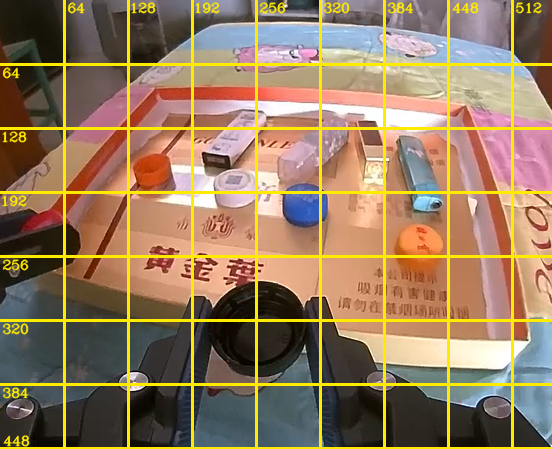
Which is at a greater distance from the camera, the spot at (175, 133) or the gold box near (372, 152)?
spot at (175, 133)

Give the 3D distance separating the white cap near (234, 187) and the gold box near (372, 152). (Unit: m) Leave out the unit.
0.104

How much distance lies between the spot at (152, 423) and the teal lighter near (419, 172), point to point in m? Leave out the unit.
0.247

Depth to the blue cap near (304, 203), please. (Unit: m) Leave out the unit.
0.243

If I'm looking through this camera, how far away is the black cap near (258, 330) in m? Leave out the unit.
0.116

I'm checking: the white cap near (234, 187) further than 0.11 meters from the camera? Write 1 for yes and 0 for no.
1

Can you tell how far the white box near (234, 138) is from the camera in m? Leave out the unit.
0.308

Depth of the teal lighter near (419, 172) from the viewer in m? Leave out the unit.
0.264

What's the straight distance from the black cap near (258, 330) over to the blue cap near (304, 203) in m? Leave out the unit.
0.136

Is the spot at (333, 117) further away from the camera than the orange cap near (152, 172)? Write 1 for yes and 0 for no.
1

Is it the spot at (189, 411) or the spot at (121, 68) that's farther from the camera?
spot at (121, 68)

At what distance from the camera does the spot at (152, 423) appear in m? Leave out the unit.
0.067

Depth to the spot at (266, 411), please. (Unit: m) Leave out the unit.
0.171

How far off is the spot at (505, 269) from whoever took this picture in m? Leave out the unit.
0.192

